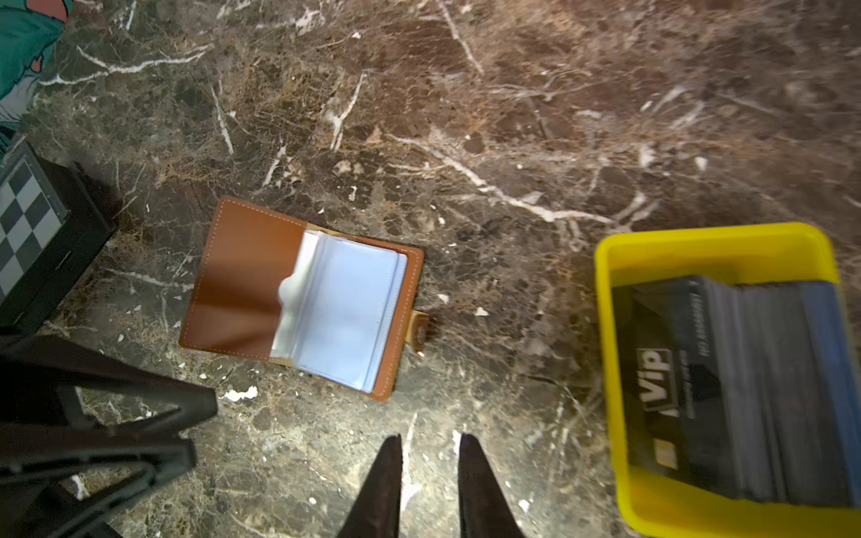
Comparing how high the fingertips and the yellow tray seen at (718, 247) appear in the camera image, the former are lower.
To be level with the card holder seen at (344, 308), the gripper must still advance 133mm.
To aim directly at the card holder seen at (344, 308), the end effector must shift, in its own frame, down.
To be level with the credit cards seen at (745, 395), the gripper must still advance 33mm.
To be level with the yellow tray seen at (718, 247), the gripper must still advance 78mm.
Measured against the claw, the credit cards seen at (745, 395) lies right.
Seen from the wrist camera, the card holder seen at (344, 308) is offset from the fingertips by 60mm to the left.
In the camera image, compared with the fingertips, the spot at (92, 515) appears lower.
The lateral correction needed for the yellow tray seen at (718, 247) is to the right.
